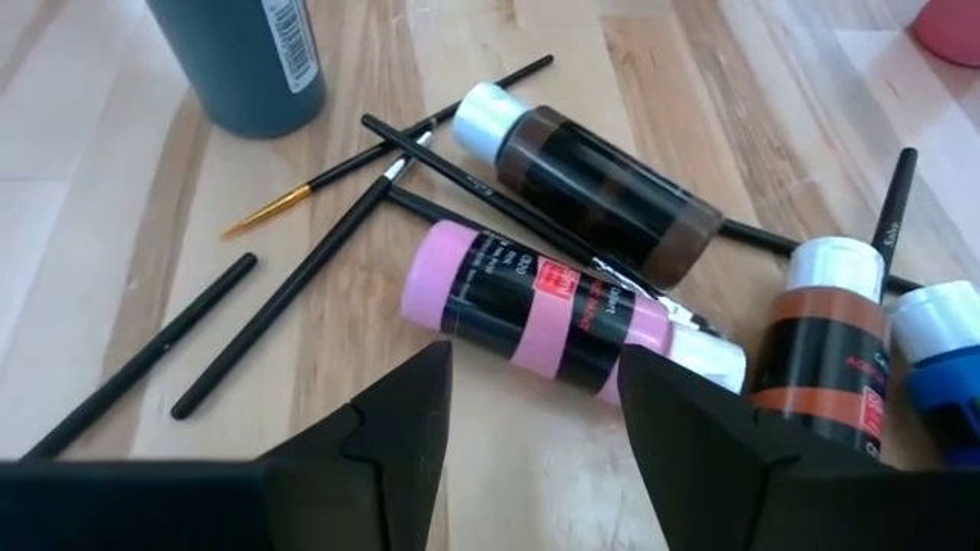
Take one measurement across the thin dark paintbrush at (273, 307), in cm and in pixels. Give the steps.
True span ~ 11.9 cm
Edge pixels: (175, 418), (408, 157)
Span in the image = sqrt((408 - 175)**2 + (418 - 157)**2) = 350 px
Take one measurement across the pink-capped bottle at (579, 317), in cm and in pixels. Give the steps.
True span ~ 3.2 cm
Edge pixels: (554, 377), (596, 277)
Span in the image = sqrt((596 - 554)**2 + (377 - 277)**2) = 108 px
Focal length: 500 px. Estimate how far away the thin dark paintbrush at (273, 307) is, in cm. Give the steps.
Depth = focal length * true span / span in the image = 500 * 11.9 / 350 = 17.0 cm
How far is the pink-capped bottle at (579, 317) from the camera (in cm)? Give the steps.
Depth = focal length * true span / span in the image = 500 * 3.2 / 108 = 14.8 cm
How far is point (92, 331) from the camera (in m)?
0.157
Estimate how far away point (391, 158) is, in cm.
20.2
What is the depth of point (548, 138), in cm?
17.3
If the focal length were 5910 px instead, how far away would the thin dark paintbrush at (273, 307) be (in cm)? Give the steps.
Depth = focal length * true span / span in the image = 5910 * 11.9 / 350 = 200.9 cm
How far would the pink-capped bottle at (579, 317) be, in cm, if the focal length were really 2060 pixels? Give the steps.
Depth = focal length * true span / span in the image = 2060 * 3.2 / 108 = 61.0 cm
